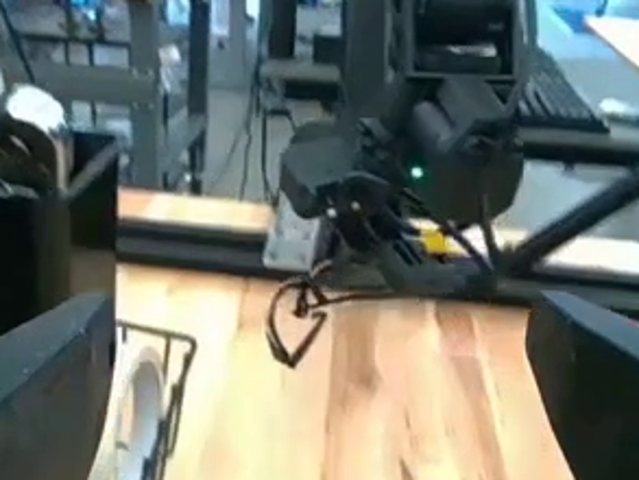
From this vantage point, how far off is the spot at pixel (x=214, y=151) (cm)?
325.3 centimeters
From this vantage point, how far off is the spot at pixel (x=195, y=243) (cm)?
77.5 centimeters
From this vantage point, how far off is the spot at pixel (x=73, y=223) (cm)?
31.3 centimeters
